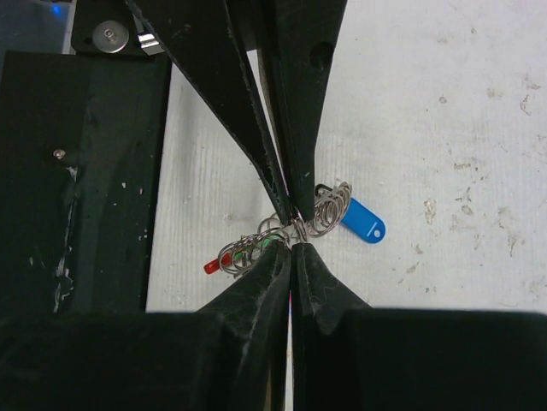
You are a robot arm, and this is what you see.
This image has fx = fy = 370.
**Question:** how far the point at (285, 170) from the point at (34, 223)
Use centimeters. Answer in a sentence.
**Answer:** The straight-line distance between the point at (285, 170) and the point at (34, 223) is 25.0 cm.

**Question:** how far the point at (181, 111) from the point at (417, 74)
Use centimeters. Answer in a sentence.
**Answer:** The straight-line distance between the point at (181, 111) and the point at (417, 74) is 21.0 cm.

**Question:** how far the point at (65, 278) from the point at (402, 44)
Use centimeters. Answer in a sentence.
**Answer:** The straight-line distance between the point at (65, 278) and the point at (402, 44) is 34.6 cm.

